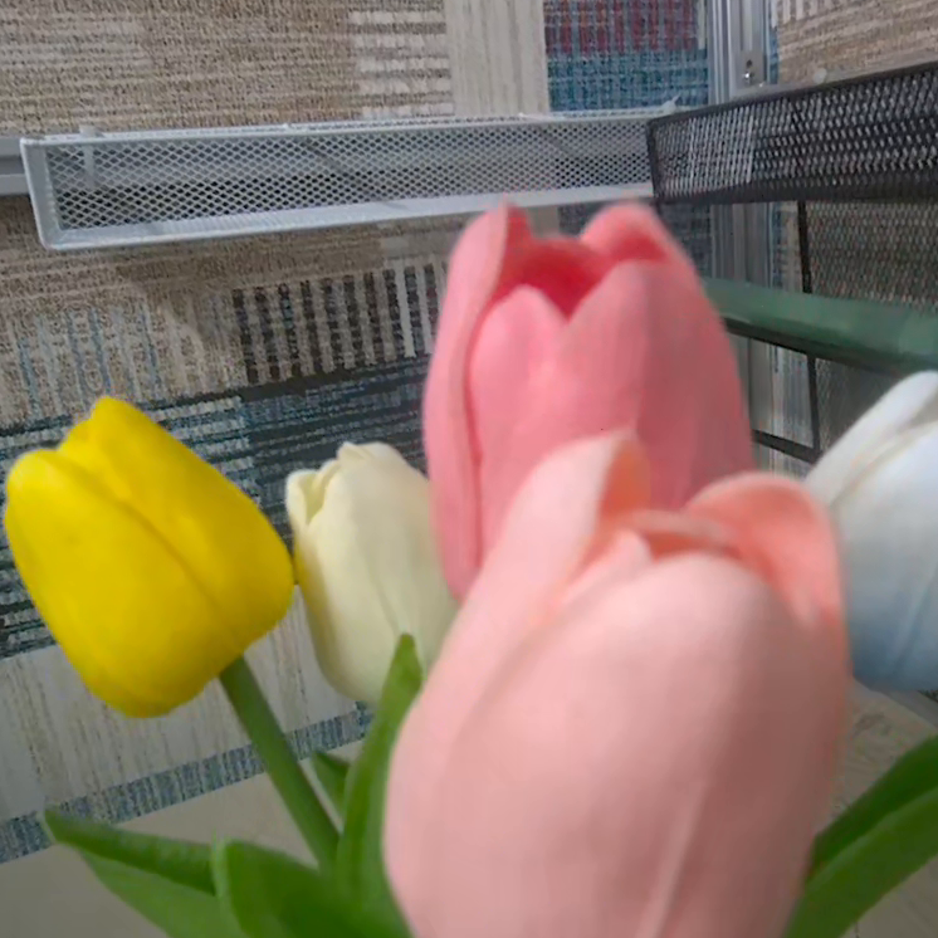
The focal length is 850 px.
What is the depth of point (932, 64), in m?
0.490
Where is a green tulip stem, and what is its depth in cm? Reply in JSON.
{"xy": [262, 727], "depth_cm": 13.8}
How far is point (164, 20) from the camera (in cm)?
52.2
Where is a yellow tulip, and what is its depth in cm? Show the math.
Position in the image: (154, 565)
Edge pixels: (60, 444), (226, 667)
Span in the image = √((226 − 60)² + (667 − 444)²) = 278 px
Physical span ≈ 3.9 cm
Depth = focal length × physical span ÷ span in the image = 850 × 3.9 ÷ 278 = 11.9 cm
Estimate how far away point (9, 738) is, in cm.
58.2
